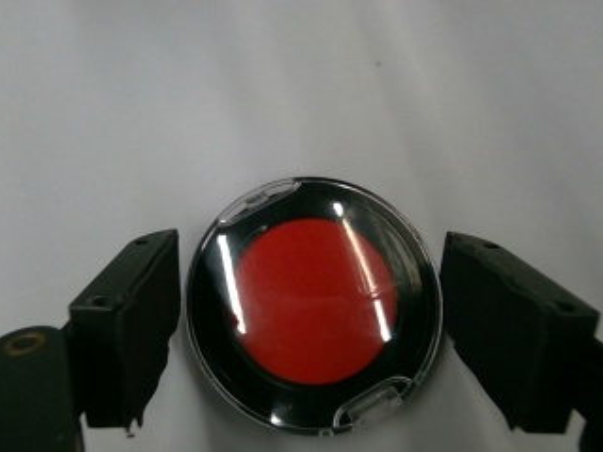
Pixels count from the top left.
farther of the spot at pixel <419, 138> and the round red compact at <313, 306> = spot at pixel <419, 138>
the round red compact at <313, 306> → the spot at pixel <55, 42> length (millimetres) = 125
closer to camera (the spot at pixel <55, 42> vs the spot at pixel <458, 287>) = spot at pixel <458, 287>
the spot at pixel <458, 213> observed depth (millimetres) = 119
measured distance the spot at pixel <311, 159> to the spot at pixel <210, 204> (millimetres) = 33
